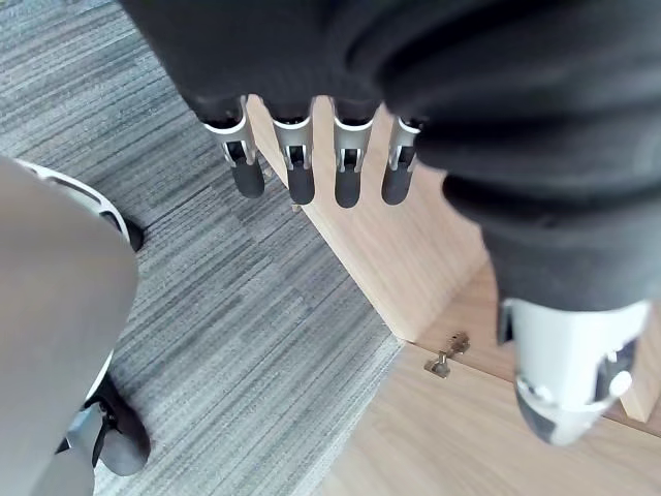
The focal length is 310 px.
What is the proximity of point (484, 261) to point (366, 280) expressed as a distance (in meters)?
0.34

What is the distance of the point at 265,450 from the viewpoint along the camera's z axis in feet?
2.03

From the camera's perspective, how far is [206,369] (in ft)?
1.88

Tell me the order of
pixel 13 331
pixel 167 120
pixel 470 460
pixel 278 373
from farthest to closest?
pixel 278 373, pixel 167 120, pixel 470 460, pixel 13 331

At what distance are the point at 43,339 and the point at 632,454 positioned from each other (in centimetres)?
53.6

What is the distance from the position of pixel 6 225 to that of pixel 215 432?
0.56 meters

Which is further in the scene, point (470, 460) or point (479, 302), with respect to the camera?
point (479, 302)

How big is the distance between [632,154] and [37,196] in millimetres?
215

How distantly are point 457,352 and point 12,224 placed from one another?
632mm

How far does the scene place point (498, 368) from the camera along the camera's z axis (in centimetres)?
52.3

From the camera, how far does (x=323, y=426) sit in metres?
0.68

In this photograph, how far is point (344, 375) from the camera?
699mm

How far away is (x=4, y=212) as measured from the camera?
0.439ft

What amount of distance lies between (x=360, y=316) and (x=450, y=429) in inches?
11.30

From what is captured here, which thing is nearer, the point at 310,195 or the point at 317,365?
the point at 310,195

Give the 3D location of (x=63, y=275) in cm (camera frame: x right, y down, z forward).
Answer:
(-13.7, 0.9, 15.5)

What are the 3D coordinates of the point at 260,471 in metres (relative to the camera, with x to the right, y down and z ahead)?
(-0.155, 0.420, 0.615)

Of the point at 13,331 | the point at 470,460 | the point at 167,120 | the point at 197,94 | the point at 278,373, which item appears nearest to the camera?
the point at 197,94

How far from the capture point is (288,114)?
0.11 meters

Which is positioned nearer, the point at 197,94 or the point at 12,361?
the point at 197,94

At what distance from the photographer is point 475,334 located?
2.009ft

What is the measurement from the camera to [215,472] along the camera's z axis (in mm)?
578

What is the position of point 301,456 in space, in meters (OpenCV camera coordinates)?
(-0.081, 0.413, 0.653)
